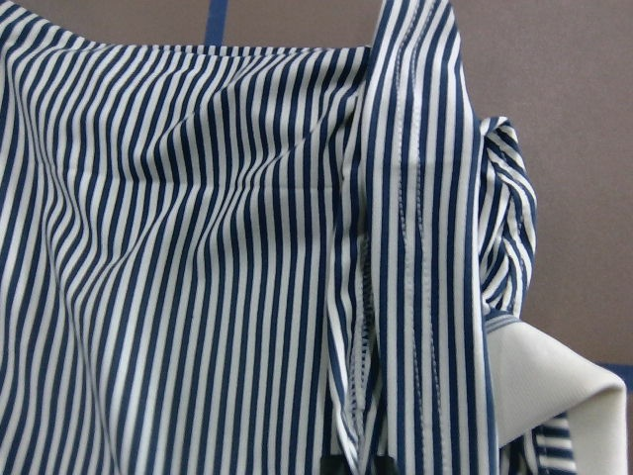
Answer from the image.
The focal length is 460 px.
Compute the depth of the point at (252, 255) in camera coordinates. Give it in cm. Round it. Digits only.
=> 21
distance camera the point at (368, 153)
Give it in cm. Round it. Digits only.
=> 19
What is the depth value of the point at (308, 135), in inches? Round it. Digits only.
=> 8
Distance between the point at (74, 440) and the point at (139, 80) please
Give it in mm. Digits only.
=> 165
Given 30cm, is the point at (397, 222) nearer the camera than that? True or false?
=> True.
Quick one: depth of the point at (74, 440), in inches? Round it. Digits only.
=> 8
